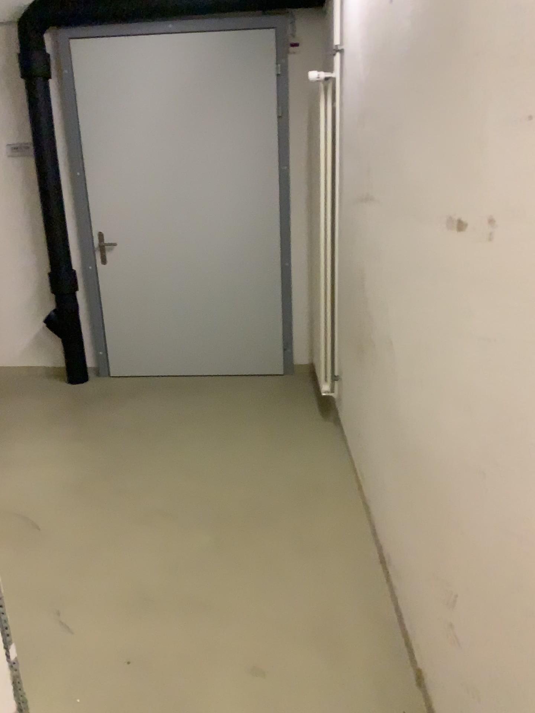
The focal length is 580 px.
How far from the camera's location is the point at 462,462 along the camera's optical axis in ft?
4.24

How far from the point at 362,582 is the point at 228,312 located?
250cm

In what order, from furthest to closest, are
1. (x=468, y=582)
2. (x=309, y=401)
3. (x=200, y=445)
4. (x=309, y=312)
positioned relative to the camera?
(x=309, y=312)
(x=309, y=401)
(x=200, y=445)
(x=468, y=582)

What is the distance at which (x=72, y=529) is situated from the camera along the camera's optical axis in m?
2.56

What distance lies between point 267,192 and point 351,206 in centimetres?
147

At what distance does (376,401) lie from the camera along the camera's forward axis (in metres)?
2.34

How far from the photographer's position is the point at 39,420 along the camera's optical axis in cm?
376

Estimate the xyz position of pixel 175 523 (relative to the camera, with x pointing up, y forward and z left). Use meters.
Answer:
(-0.77, 2.58, 0.40)

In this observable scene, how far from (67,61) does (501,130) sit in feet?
12.0

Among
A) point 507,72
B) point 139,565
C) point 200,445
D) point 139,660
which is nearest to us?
point 507,72

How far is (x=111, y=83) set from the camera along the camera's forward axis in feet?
12.7

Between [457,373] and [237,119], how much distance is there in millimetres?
3100

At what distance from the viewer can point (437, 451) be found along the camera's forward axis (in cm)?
150

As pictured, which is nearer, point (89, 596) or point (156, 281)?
point (89, 596)

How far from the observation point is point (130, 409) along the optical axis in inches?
153

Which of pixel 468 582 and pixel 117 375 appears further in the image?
pixel 117 375

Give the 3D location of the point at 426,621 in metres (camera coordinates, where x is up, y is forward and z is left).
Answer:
(-0.77, 1.66, -0.45)

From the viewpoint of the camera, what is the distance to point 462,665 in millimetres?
1320

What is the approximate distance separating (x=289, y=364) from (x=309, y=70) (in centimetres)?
204

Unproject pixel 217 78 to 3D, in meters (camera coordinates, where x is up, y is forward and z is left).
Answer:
(1.78, 3.83, 0.32)

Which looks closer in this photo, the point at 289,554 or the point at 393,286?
the point at 393,286

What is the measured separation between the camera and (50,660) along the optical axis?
1844 millimetres

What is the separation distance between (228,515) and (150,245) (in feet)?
7.40
